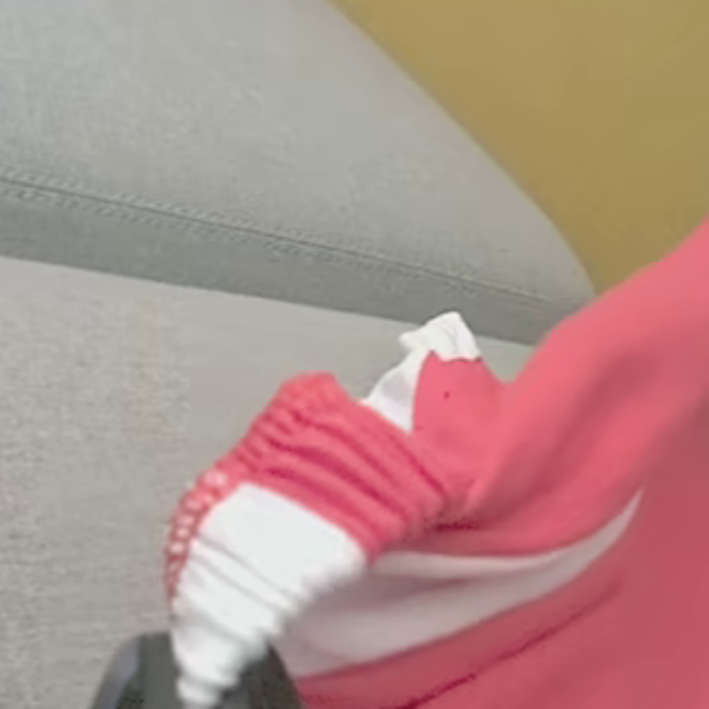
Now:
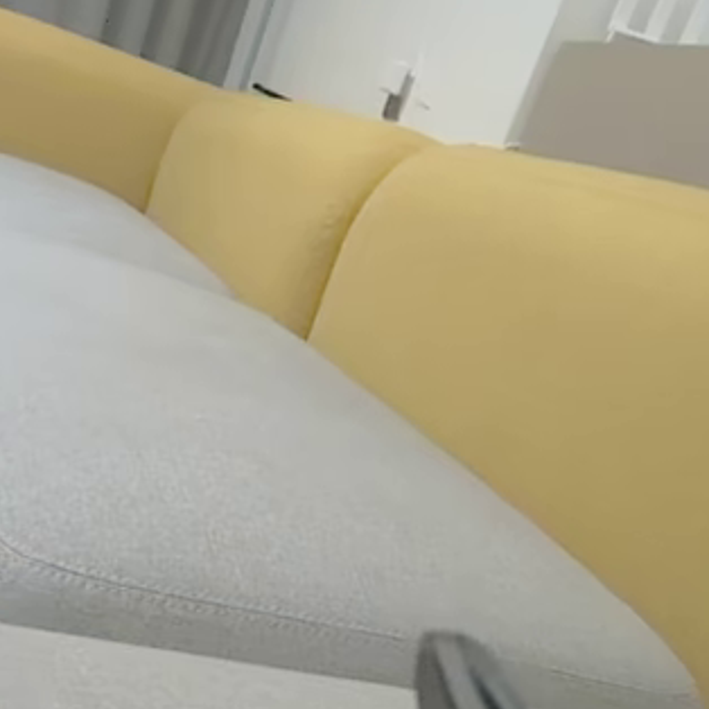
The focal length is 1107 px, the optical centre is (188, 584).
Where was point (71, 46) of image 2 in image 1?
out of view
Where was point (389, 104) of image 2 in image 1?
out of view
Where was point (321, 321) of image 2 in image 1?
out of view
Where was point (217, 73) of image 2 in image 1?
out of view
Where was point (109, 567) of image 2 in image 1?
out of view
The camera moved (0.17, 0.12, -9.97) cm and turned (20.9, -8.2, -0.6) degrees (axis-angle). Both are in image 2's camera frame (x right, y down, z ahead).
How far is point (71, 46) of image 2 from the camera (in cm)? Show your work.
Same point in image 1: out of view, so can't triangulate
Estimated depth ≈ 258.8 cm
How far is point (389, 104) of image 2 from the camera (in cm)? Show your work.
Same point in image 1: out of view, so can't triangulate
Estimated depth ≈ 229.8 cm
